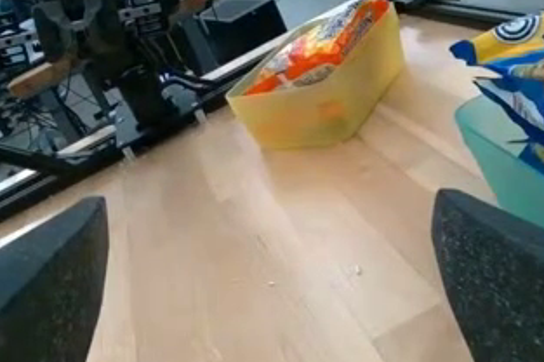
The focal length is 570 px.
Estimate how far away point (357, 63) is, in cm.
53.8
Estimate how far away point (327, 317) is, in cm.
34.6
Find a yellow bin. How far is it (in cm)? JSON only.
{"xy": [310, 115], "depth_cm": 54.0}
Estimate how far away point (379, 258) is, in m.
0.370
